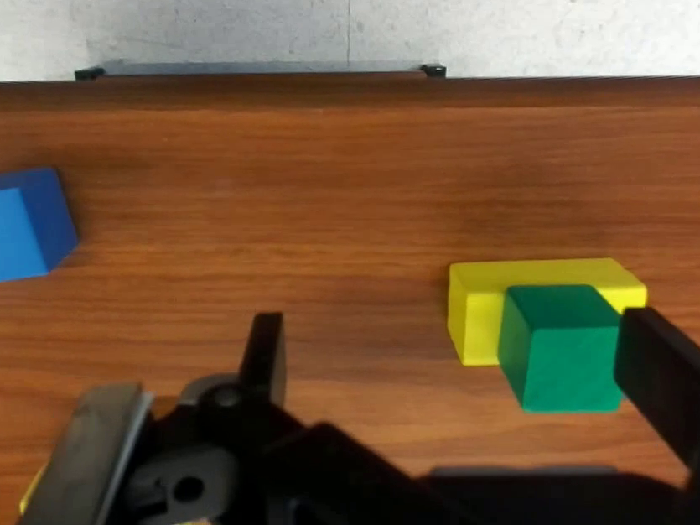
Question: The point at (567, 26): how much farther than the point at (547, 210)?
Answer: ~69.9 centimetres

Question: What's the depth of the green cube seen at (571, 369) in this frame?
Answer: ~18.5 centimetres

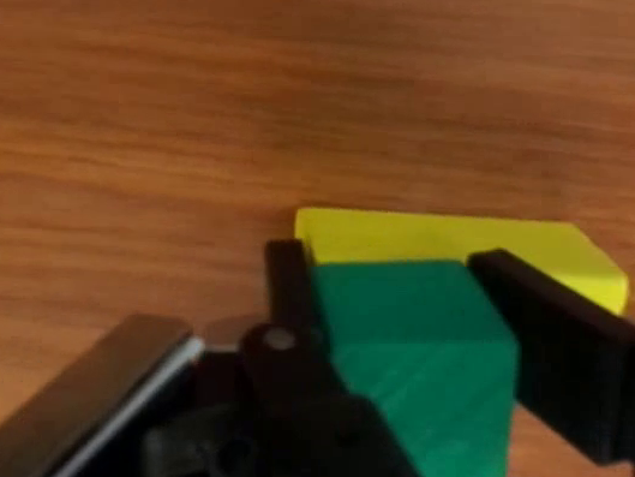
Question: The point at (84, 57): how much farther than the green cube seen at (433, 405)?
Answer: ~2.9 centimetres

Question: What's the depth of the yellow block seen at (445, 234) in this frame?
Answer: ~18.6 centimetres

